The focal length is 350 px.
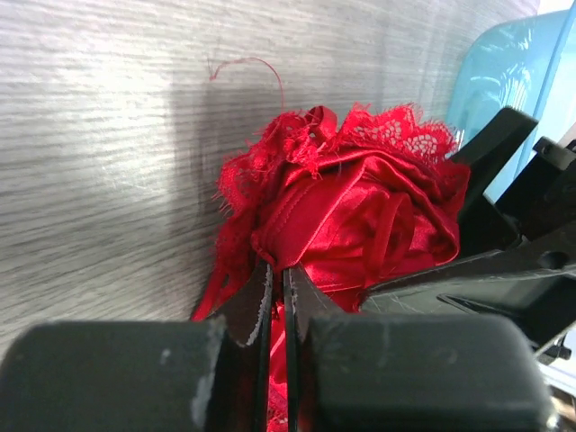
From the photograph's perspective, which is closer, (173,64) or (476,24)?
(173,64)

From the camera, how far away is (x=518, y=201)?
19.6 centimetres

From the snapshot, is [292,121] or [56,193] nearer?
[56,193]

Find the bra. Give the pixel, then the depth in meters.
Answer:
[360, 207], 0.145 meters

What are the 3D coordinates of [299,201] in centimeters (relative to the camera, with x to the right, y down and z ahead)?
(0.4, -0.6, 13.2)

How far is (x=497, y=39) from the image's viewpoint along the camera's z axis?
28.7 centimetres

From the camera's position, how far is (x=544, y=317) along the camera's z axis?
153 millimetres

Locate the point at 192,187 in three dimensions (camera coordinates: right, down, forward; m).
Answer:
(-0.038, -0.012, 0.138)

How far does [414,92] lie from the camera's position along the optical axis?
0.27 m

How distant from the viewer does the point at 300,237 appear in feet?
0.41

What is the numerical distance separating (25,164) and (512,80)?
1.028 ft

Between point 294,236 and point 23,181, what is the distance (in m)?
0.08

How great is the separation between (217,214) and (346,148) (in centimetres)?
6.1

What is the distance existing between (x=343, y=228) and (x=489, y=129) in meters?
0.13

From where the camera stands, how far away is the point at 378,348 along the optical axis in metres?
0.03

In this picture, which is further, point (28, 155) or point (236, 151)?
point (236, 151)

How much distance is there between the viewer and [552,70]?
0.810 feet

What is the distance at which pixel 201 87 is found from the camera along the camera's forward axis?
0.421ft
